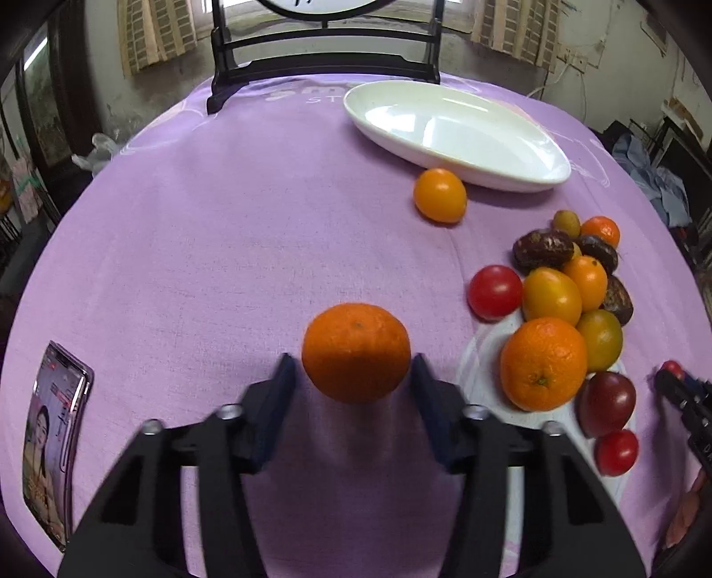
which one is shorter in length in real life, the red cherry tomato located at (x=495, y=287) or the orange fruit located at (x=354, y=348)?
red cherry tomato
Toward which side of the frame must the red cherry tomato located at (x=495, y=287) be moved to get to the orange fruit located at (x=354, y=348)? Say left or right.
left
Using the orange fruit located at (x=354, y=348) as the anchor, which vertical direction in the image is the white plate located at (x=431, y=125)? Answer up or down.
up
is the white plate located at (x=431, y=125) closer to the camera than the orange fruit located at (x=354, y=348) or farther? one word please
farther
camera-relative depth of the white plate located at (x=431, y=125) versus the red cherry tomato located at (x=495, y=287): closer or farther?
farther
If the red cherry tomato located at (x=495, y=287) is your reference, is the white plate located at (x=431, y=125) up or down in this image?
up
